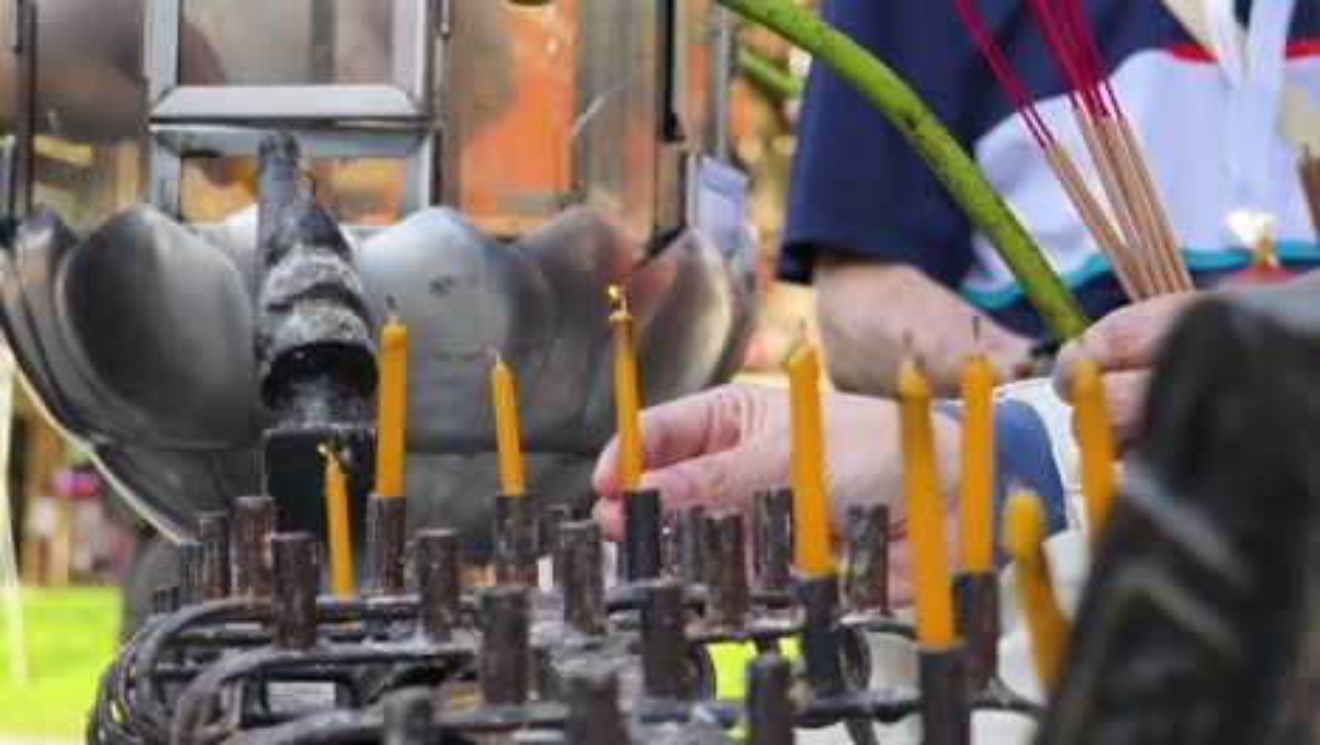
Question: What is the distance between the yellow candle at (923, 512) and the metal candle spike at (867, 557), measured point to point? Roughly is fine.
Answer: Around 0.3 m

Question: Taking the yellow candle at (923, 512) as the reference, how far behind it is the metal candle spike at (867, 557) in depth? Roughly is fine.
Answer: Around 0.3 m

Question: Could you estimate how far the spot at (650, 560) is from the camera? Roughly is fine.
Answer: Around 1.7 m

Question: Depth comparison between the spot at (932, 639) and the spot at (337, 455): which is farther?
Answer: The spot at (337, 455)

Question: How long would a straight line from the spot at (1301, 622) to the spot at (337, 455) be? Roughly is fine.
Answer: Around 1.3 m

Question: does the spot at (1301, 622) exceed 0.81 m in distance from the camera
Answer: Yes

